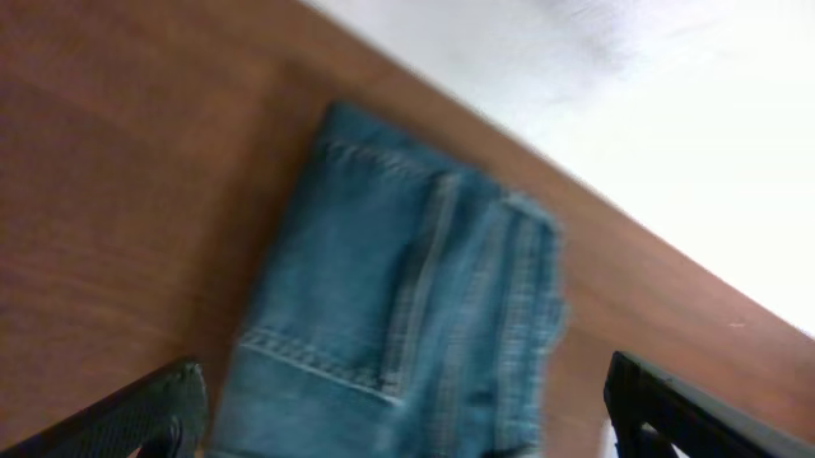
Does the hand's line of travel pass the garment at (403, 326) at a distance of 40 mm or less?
nope
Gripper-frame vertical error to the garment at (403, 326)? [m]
down: 0.088 m
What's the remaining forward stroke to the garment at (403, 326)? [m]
0.126 m
